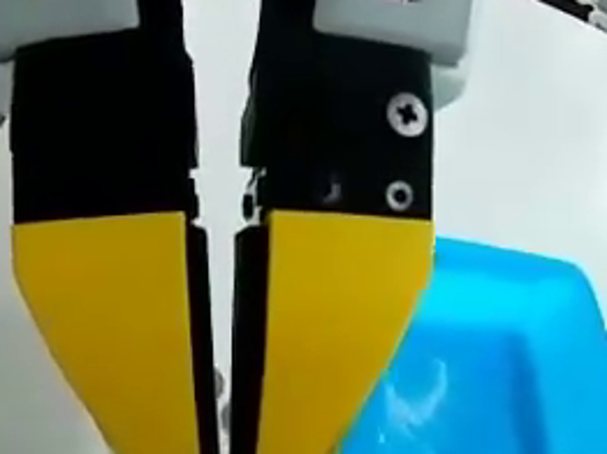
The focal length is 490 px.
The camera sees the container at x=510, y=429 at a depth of 20.2 cm.
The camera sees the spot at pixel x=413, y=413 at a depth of 19.8 cm.
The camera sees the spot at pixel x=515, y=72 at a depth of 46.3 cm.
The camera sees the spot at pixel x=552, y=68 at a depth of 50.9 cm.
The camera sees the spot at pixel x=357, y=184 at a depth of 5.8 cm.
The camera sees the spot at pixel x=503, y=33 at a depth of 53.9 cm.
